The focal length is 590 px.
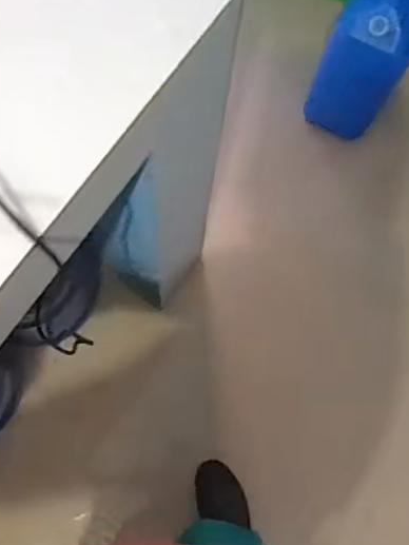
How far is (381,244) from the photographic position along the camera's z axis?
1577 millimetres

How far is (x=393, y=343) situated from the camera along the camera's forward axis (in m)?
1.506

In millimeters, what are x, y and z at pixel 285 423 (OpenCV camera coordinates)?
(210, 394, 1575)

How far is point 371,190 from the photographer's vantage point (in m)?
1.578

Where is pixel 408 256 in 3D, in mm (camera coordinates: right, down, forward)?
(523, -42, 1546)

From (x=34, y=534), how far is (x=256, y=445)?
0.614 metres

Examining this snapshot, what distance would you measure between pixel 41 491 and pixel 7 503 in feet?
0.230

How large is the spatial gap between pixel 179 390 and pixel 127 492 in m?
0.302

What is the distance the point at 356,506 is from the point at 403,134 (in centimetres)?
91.3

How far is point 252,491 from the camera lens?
4.966 feet

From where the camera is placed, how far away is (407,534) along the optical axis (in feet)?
4.417

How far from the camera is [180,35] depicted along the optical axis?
65.7 centimetres

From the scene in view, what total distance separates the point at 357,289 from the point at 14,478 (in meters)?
0.961

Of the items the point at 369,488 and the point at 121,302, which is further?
the point at 121,302

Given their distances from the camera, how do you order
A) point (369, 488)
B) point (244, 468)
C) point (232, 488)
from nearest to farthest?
point (232, 488)
point (369, 488)
point (244, 468)

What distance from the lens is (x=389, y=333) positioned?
151.7 centimetres

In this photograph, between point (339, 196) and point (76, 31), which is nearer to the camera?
point (76, 31)

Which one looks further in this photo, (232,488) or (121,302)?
(121,302)

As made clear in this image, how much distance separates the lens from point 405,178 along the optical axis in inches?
61.09

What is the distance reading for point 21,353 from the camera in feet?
4.075

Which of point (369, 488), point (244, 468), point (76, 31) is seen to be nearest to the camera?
point (76, 31)

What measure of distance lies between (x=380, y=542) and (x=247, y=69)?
1.221m

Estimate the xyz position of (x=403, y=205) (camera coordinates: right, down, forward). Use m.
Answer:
(0.517, -0.177, 1.563)
